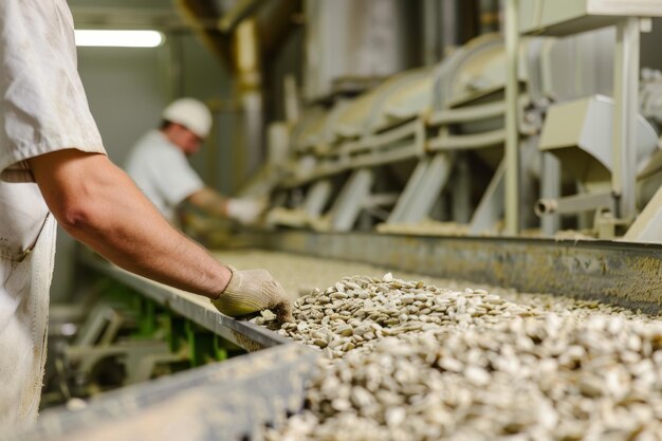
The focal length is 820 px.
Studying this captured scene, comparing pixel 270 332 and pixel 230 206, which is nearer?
pixel 270 332

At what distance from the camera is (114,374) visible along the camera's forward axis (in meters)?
4.74

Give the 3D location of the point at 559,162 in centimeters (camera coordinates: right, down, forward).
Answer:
(93, -24, 333)

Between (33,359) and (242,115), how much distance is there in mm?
6227

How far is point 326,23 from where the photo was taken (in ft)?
20.8

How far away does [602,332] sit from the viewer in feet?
4.30

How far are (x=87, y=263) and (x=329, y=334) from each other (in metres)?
6.98

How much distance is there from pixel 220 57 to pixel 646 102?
5814mm

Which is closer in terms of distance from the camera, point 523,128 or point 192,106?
point 523,128

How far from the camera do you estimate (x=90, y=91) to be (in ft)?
30.3

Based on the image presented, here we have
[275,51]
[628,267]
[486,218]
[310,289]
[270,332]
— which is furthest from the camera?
[275,51]

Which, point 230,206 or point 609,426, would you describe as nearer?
point 609,426

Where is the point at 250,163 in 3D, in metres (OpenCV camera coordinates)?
(-0.77, -0.54, 7.85)

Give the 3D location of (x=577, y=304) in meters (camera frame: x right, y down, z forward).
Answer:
(0.68, 0.23, 2.28)

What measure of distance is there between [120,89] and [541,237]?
7579 millimetres

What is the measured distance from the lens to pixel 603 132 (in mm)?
2828

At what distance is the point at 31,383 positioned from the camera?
6.04ft

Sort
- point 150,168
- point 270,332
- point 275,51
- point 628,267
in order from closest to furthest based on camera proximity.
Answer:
point 270,332, point 628,267, point 150,168, point 275,51

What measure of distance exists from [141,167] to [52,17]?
422 centimetres

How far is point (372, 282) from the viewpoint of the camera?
1993mm

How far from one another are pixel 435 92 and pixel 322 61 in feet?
7.06

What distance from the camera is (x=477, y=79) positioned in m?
3.95

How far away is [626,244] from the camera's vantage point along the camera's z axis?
2.11 m
